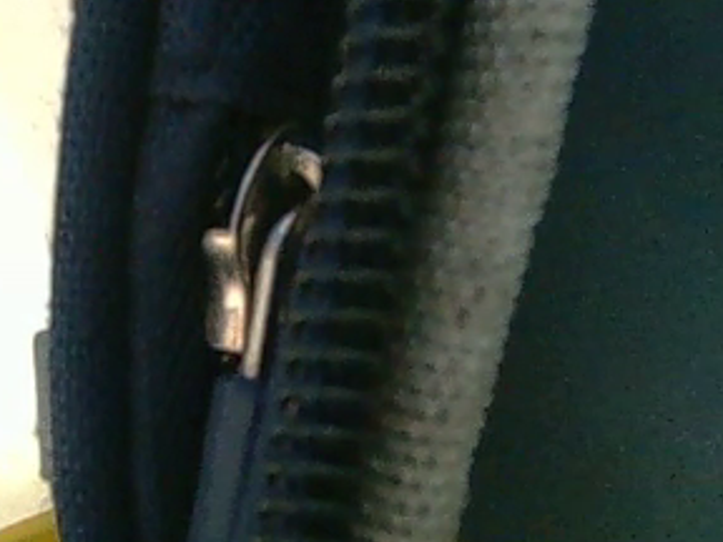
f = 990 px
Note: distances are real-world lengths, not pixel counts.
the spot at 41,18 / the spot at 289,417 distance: 0.497 meters.
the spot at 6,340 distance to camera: 0.705 meters.
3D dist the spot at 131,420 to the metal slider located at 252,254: 0.013 meters.
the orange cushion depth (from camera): Not in this picture.
